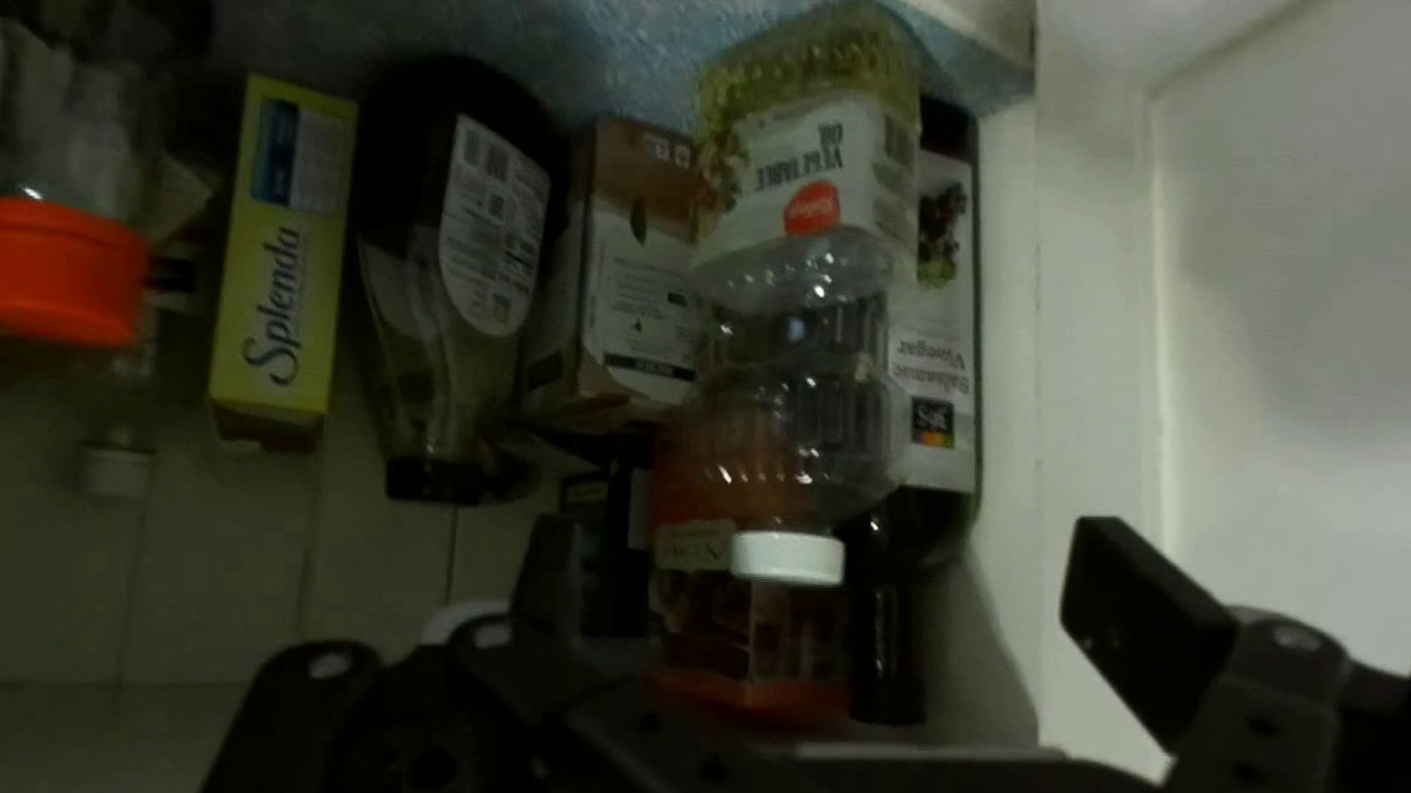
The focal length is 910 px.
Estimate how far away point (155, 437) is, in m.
0.433
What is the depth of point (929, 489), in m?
0.365
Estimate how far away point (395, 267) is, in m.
0.366
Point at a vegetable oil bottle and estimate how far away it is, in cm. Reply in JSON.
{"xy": [827, 162], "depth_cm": 31.6}
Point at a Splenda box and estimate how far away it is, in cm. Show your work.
Pixel: (282, 248)
Opposite edges: (263, 446), (301, 87)
Span in pixels = √((301 − 263)² + (446 − 87)²) = 361 px
Physical span ≈ 16.3 cm
Depth = focal length × physical span ÷ span in pixels = 910 × 16.3 ÷ 361 = 41.1 cm
